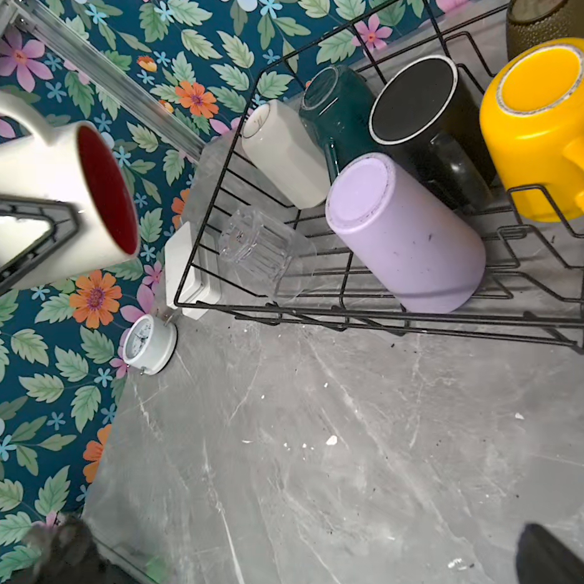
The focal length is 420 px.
Would the round alarm clock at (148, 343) appear on the right or left if this photo were shown mirrored?
Answer:
right
If the camera focused exactly on the cream mug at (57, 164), would the round alarm clock be blurred because it lies behind the focus or in front of the focus?
Answer:
behind the focus
If the picture were mirrored horizontally, on which side of the round alarm clock would the lilac tumbler show up, right or left?
Answer:
left
If the camera panned right, would the cream mug's distance from the centre of the view grow?
Answer:
yes
Using screen coordinates where y increases downward, is the dy needed to move a cursor from the round alarm clock to the lilac tumbler positive or negative?
Answer:
negative
If pixels are streamed from the bottom row upward, does the lilac tumbler arrive before the round alarm clock?
Answer:
no
